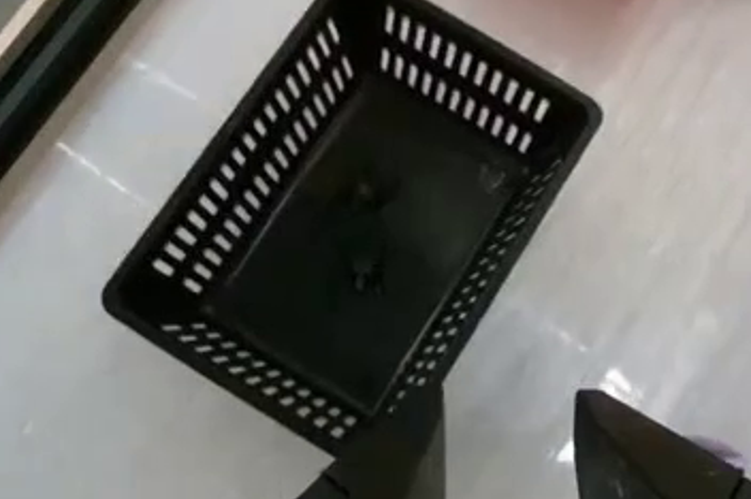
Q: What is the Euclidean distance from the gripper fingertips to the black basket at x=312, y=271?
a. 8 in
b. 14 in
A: a
